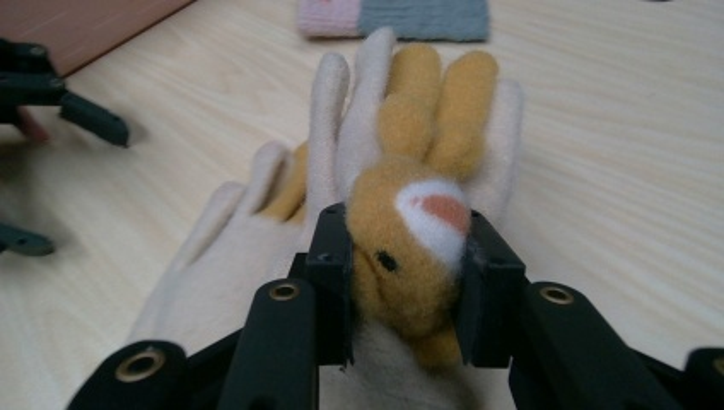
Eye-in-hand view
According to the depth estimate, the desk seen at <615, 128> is 221 mm from the camera.
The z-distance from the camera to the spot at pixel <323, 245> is 80 mm.
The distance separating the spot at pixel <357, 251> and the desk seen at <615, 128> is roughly 211 mm.
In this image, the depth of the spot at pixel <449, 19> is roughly 282 mm.
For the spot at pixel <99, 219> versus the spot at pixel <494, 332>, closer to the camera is the spot at pixel <494, 332>.
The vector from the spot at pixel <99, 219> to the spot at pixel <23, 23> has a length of 173 mm.
